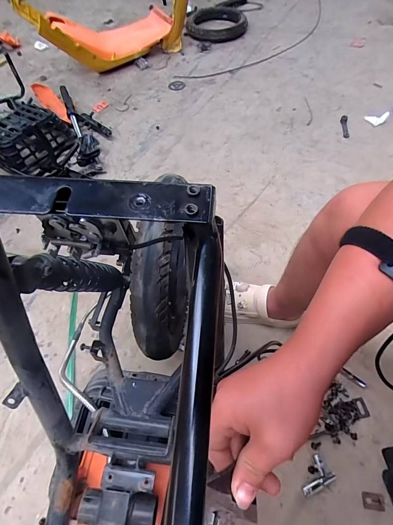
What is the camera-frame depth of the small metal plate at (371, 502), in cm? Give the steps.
Edge pixels: (362, 501), (384, 501)
Real span across the line of sight ≈ 4.7 cm
Apparent span = 384 - 362 = 22 px
Focal length ≈ 290 px
Depth = focal length * real span / apparent span = 290 * 4.7 / 22 = 62.0 cm
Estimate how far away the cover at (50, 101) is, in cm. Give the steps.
Edge pixels: (34, 83), (70, 124)
Real span across the line of sight ≈ 26.1 cm
Apparent span = sqrt((70 - 34)^2 + (124 - 83)^2) = 55 px
Depth = focal length * real span / apparent span = 290 * 26.1 / 55 = 137.6 cm
